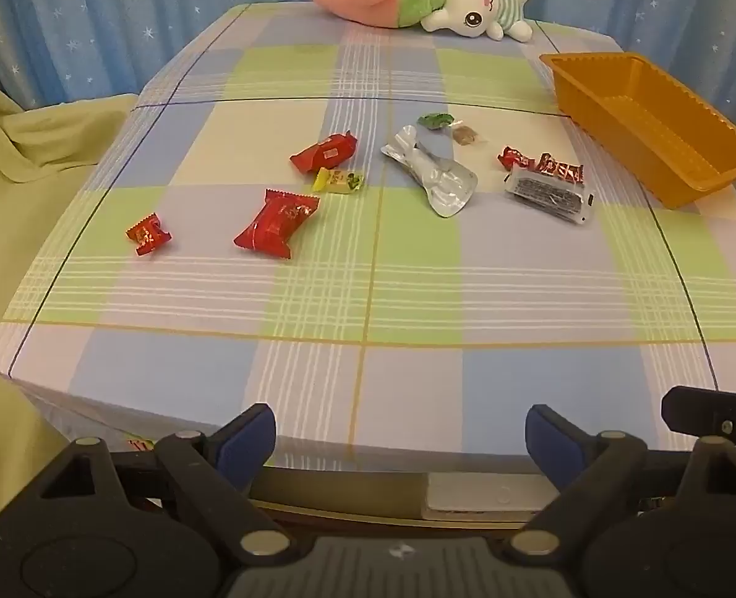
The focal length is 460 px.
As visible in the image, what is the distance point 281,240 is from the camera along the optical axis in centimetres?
36.3

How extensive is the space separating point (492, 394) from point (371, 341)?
0.307 feet

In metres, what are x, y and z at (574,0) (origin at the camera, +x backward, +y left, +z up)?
(-0.756, -0.423, 0.634)

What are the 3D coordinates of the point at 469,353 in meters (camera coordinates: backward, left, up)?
(-0.326, -0.072, -0.039)

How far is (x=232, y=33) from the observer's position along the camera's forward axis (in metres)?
0.690

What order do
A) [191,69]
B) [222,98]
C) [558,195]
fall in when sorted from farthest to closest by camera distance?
[191,69], [222,98], [558,195]

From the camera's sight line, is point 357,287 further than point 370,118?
No

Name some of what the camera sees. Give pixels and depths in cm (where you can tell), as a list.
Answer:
- small red candy [149, 234]: 37.5 cm
- silver pouch [434, 173]: 41.8 cm
- carrot [422, 0]: 61.9 cm
- large red packet [276, 224]: 36.5 cm
- empty orange tray [715, 167]
- yellow candy [338, 180]: 42.2 cm

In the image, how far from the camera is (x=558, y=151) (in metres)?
0.481

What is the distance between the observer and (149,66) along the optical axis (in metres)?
0.968

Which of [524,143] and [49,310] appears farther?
[524,143]

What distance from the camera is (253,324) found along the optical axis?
0.341m

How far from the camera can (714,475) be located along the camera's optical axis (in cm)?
6.8

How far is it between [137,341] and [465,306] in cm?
25.8

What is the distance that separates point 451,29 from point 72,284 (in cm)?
66.0

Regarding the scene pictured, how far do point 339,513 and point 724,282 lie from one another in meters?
0.720

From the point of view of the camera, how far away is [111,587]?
47mm

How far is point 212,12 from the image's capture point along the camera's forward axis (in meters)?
0.870
